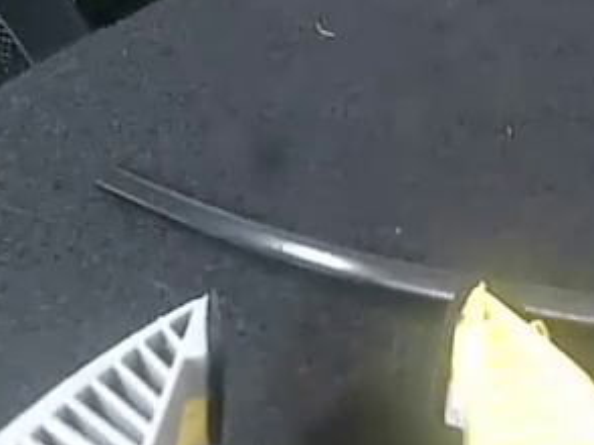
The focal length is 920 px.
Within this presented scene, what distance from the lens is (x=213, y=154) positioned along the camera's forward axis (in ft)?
0.593

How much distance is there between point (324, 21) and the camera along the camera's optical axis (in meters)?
0.193

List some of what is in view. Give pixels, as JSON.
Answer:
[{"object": "black cable", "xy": [293, 251]}]

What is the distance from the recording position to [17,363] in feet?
0.547

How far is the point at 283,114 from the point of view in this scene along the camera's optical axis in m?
0.181

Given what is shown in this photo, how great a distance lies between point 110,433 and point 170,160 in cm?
9.0

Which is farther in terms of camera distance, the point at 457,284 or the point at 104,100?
the point at 104,100

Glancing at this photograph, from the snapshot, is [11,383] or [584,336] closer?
[584,336]

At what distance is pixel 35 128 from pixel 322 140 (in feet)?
0.232

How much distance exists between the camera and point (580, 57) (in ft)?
0.535

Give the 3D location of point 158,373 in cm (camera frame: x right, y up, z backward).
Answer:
(-1.7, -1.8, -11.3)

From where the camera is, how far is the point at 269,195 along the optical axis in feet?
0.557

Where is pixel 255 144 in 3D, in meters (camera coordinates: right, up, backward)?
(-0.008, 0.015, -0.178)

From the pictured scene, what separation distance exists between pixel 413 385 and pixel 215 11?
0.345ft

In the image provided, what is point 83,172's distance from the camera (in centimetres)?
19.0

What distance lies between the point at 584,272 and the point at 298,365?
0.156ft

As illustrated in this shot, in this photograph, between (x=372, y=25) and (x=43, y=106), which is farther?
(x=43, y=106)

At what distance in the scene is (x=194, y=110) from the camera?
0.191m
